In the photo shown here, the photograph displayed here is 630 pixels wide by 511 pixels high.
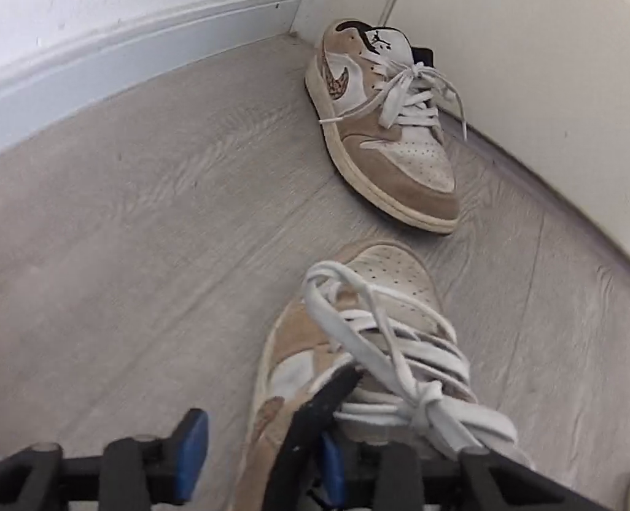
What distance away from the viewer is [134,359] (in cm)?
22.6

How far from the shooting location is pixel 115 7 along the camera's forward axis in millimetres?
311

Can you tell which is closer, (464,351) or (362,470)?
(362,470)

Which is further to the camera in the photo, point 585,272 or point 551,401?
point 585,272

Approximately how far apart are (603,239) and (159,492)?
0.564 metres

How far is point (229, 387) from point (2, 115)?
0.255 metres

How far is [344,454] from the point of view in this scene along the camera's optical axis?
96 millimetres

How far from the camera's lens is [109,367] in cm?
21.8

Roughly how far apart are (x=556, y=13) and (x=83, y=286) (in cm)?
50.0

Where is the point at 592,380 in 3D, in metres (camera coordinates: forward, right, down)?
(0.332, 0.243, 0.099)

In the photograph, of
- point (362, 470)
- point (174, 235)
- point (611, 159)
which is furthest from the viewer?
point (611, 159)

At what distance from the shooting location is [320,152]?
396 millimetres

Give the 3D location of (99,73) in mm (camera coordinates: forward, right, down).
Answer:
(333, -174, -158)

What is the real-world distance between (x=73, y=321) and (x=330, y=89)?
11.41 inches

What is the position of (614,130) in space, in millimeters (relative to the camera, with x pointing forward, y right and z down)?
(417, 334, -146)

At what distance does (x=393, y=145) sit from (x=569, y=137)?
0.253 meters

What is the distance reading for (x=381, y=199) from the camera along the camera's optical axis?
34.7cm

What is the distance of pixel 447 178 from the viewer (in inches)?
13.96

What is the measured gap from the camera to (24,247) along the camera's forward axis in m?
0.244

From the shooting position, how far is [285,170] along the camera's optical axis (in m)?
0.364

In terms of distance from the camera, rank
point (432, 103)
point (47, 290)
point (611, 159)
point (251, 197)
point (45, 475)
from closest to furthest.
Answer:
point (45, 475) < point (47, 290) < point (251, 197) < point (432, 103) < point (611, 159)

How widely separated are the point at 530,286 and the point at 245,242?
25.4cm

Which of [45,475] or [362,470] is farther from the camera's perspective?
[362,470]
